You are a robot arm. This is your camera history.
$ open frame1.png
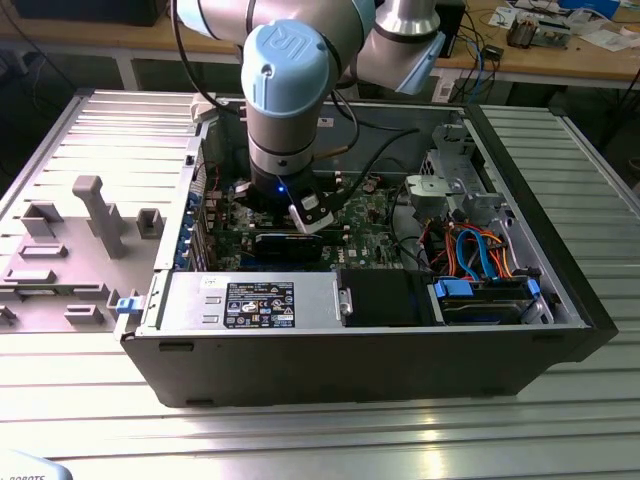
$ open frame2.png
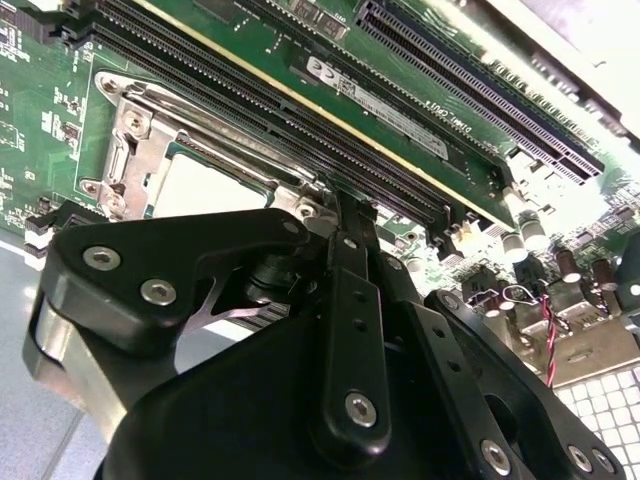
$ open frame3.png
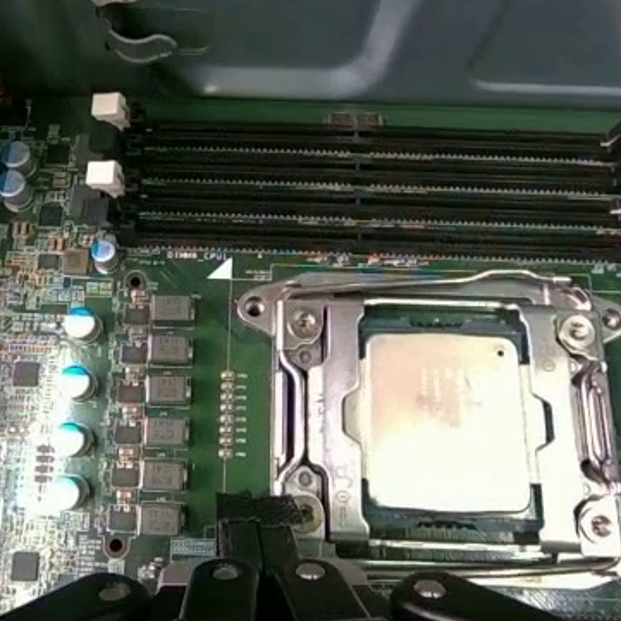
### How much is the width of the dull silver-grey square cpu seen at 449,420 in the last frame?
Around 0.043 m across.

